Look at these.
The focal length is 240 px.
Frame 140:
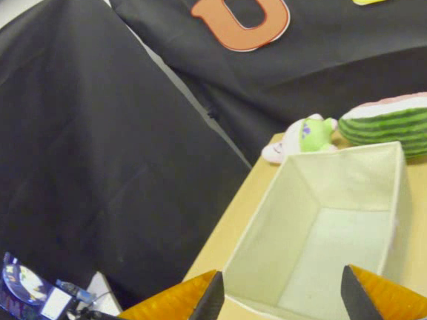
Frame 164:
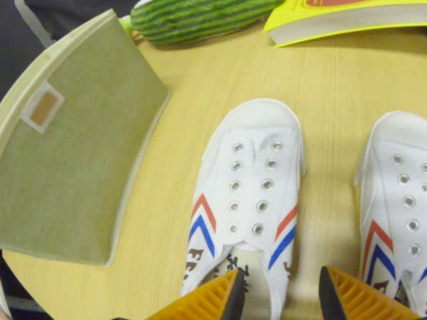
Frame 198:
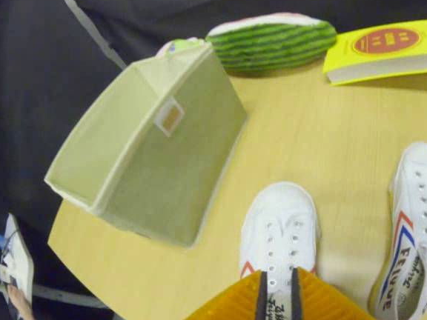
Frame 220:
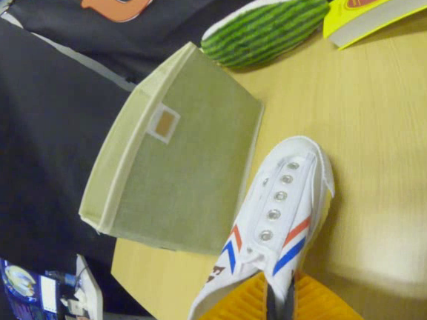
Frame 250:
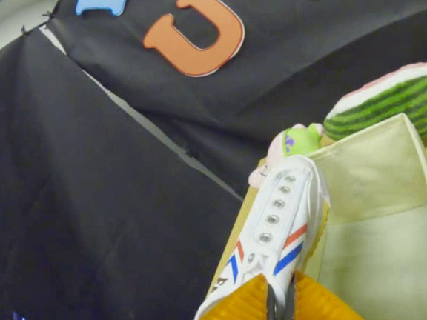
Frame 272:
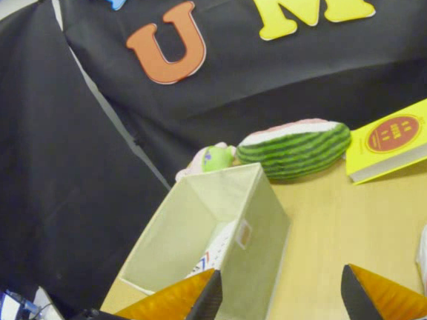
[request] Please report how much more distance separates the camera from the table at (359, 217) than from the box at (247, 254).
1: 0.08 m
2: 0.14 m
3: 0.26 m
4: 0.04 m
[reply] 1
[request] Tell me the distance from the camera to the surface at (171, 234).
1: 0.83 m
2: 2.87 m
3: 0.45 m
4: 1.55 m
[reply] 3
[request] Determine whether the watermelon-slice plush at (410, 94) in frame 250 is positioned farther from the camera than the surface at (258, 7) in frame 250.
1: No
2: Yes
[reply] 1
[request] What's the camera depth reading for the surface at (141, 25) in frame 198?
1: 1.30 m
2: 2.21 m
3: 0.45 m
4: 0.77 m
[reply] 4
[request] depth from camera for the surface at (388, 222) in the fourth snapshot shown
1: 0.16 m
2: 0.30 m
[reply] 1
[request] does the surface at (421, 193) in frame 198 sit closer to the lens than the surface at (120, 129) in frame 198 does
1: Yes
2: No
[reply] 1
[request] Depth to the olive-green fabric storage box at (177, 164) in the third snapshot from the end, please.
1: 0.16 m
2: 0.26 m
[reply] 2
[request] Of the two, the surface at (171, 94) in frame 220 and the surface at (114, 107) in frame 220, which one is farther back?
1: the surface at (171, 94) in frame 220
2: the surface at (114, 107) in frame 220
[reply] 2
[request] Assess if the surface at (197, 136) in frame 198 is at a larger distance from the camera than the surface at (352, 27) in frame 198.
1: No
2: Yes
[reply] 1
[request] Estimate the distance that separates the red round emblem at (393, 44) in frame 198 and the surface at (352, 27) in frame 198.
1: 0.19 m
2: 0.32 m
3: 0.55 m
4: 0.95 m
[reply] 2
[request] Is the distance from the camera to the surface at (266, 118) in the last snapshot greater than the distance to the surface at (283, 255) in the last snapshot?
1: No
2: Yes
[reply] 2
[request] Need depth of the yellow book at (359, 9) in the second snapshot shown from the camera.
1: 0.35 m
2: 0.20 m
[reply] 2
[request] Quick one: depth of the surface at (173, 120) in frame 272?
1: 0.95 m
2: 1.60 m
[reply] 1
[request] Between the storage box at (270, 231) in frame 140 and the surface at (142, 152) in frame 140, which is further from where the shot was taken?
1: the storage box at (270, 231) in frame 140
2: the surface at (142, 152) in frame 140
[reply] 2
